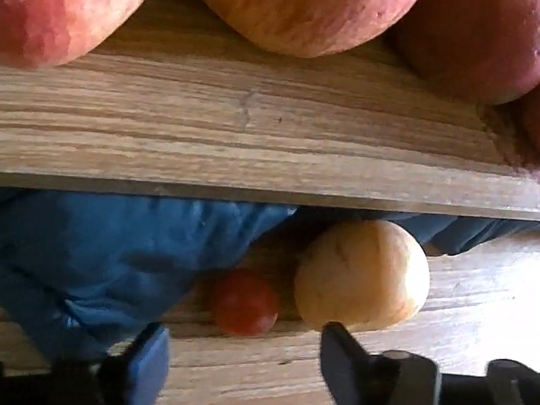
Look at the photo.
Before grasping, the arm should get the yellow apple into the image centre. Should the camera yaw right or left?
Right.

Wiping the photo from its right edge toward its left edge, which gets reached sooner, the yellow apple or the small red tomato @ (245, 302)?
The yellow apple.

